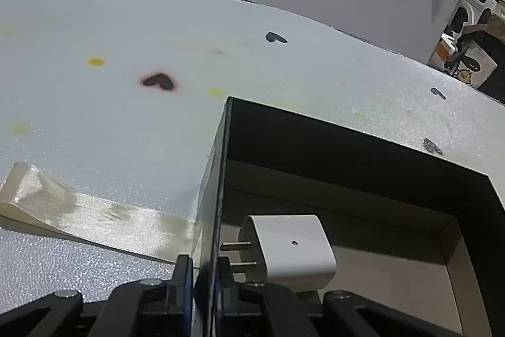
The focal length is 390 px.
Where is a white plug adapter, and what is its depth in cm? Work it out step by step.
Pixel: (290, 244)
Endpoints: (241, 253), (333, 253)
Span in pixels = 333 - 241 = 92 px
True span ≈ 5.0 cm
Distance from the camera = focal length × true span / span in pixels = 390 × 5.0 / 92 = 21.2 cm
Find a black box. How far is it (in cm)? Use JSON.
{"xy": [503, 237], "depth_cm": 19.4}
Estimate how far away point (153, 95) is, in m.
0.313
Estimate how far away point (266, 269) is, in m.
0.185
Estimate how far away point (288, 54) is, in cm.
43.0
